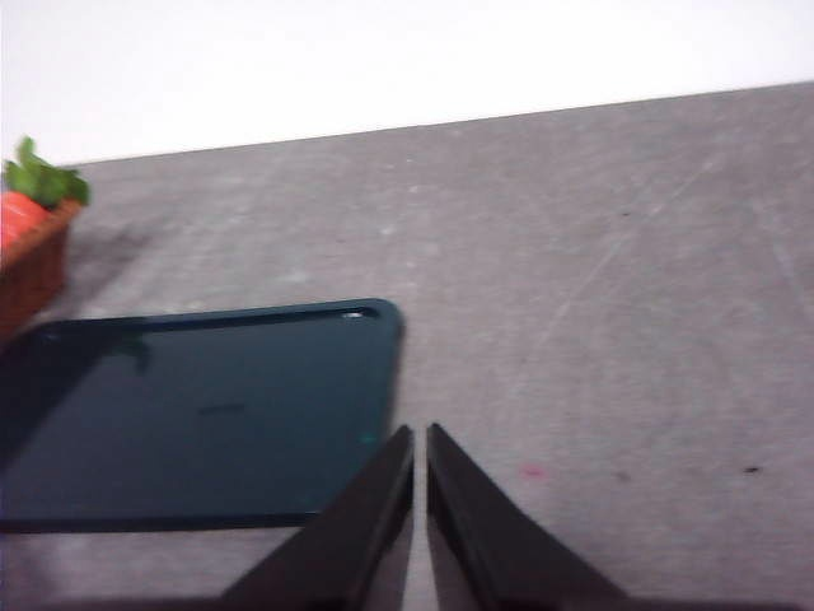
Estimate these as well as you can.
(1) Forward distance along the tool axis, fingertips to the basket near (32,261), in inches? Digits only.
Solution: 11.0
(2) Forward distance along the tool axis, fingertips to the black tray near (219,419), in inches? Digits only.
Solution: 6.2
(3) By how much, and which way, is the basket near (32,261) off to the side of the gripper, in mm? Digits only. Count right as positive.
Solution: -266
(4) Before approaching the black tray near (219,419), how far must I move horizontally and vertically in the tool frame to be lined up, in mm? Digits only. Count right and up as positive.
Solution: -105, -95
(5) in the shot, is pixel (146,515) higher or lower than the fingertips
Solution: lower
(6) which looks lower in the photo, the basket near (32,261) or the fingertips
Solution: the fingertips
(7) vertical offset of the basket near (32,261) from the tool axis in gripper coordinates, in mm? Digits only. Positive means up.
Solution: -45
